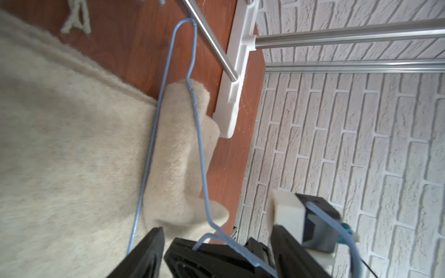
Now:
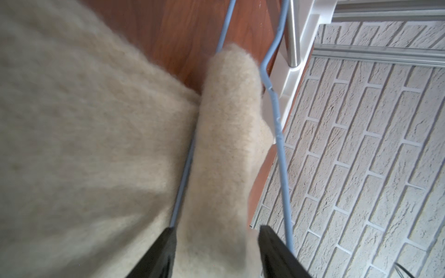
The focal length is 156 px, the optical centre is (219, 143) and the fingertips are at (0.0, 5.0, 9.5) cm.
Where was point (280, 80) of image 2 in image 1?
[227, 90]
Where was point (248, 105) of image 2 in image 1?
[176, 99]
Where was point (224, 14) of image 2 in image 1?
[169, 54]
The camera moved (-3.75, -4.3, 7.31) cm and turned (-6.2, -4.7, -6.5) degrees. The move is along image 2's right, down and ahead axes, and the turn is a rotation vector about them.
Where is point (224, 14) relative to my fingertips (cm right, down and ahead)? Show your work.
Match in image 1: (169, 54)
Lens distortion: small
With the camera's turn undone = (169, 54) rotated by (6.2, 4.7, 6.5) degrees = (191, 27)
Shift in x = 191 - 224 = -33 px
Pixels from centre = 191 - 219 = -28 px
Depth = (focal length × move right - pixels from centre × move ahead) / shift = (156 × (-3.75) - (-28) × 7.31) / (-33) = (-585 - (-204.68)) / (-33) = -380.32 / (-33) = 11.5 cm
Right of the camera ≈ 0.4 cm
Down from the camera ≈ -8.9 cm
Offset = (right, down, depth) - fingertips = (0.4, -8.9, 11.5) - (0.0, 5.0, 9.5) = (0.4, -13.9, 2.0) cm
Is that point where the fingertips would close? no
